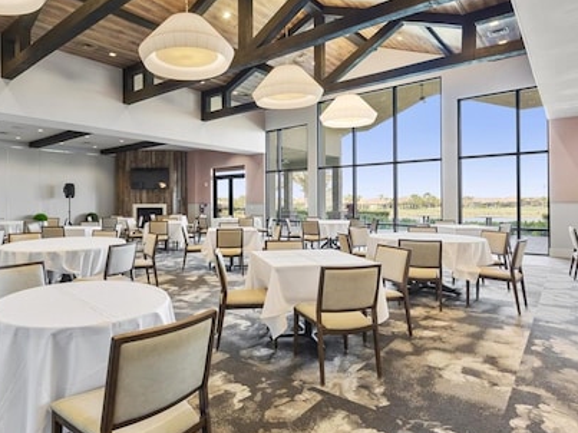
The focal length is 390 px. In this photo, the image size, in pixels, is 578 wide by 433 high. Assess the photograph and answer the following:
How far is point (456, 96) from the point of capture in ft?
33.1

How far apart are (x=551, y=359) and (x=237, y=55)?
5.39 meters

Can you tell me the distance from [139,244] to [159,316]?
8.79 m

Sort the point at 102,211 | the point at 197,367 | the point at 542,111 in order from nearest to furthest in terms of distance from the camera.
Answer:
1. the point at 197,367
2. the point at 542,111
3. the point at 102,211

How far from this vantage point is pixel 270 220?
14.0 m

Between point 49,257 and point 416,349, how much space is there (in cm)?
400

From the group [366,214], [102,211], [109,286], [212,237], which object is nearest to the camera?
[109,286]

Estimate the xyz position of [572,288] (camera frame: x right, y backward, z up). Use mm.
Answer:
(4146, -6615, -1030)

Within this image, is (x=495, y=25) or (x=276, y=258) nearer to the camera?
(x=276, y=258)

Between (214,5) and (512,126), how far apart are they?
291 inches

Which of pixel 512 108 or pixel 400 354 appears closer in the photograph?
pixel 400 354

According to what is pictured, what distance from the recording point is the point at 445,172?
34.0ft

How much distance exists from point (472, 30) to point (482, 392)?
19.8ft

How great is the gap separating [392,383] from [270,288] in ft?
3.73

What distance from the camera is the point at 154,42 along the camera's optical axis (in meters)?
3.78

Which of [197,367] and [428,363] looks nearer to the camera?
[197,367]

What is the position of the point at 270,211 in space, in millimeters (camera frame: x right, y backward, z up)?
(-749, -14071, 218)

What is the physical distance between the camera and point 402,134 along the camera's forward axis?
36.2 ft

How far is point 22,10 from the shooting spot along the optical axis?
2984 mm

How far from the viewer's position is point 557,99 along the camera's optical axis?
25.4 feet

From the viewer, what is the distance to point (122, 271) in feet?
15.0

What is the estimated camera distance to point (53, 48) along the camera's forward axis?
4.91 metres

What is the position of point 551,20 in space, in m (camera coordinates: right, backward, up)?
(2.65, -4.28, 2.03)
